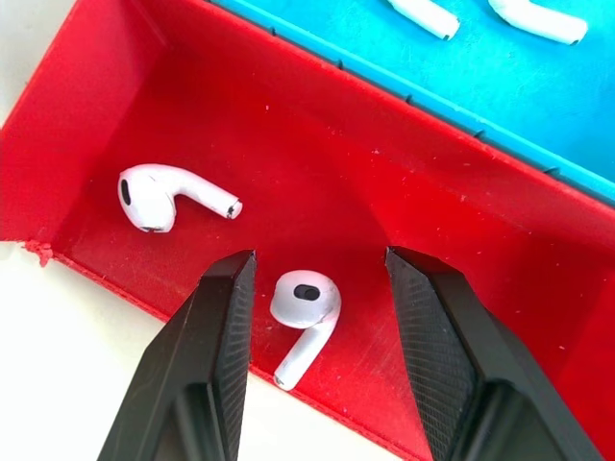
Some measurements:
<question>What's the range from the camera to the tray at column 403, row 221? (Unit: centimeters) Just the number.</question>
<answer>11.0</answer>
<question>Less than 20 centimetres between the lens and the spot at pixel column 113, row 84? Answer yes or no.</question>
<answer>Yes</answer>
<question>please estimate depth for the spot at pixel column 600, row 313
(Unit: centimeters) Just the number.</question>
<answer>10.0</answer>
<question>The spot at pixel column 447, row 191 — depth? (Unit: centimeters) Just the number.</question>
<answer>11.1</answer>
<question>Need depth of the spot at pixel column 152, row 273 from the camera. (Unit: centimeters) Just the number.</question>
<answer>11.3</answer>
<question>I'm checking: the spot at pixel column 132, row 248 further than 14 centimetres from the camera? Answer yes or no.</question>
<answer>No</answer>
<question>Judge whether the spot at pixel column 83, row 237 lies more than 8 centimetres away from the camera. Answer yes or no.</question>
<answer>Yes</answer>
